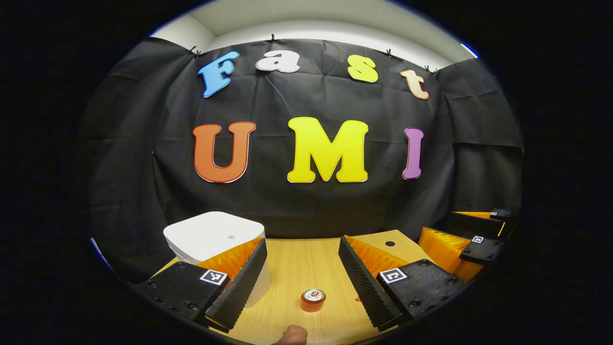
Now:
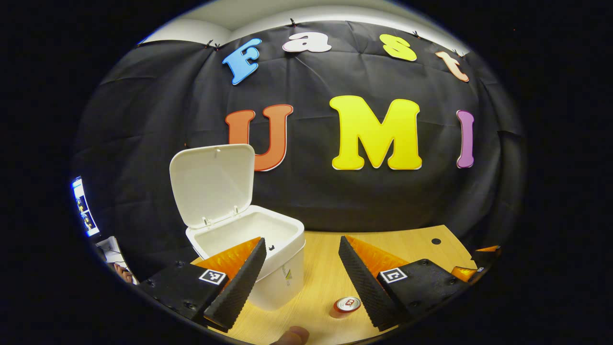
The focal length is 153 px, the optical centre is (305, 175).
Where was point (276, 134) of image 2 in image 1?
[239, 149]
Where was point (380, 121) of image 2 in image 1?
[331, 141]
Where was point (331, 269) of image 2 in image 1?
[293, 270]
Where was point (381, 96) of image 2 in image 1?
[335, 118]
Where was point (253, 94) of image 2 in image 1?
[221, 108]
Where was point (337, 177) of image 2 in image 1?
[291, 189]
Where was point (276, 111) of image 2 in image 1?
[240, 128]
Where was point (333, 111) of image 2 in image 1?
[290, 131]
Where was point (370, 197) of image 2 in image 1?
[321, 206]
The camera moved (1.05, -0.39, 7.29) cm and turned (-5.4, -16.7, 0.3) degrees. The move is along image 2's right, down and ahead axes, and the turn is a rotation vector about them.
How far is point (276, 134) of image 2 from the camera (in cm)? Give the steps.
In image 1: (239, 149)
Lens distortion: too large to triangulate
Depth ≈ 55.5 cm
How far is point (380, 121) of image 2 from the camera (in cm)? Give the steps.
In image 1: (331, 141)
Lens distortion: too large to triangulate
Depth ≈ 45.2 cm
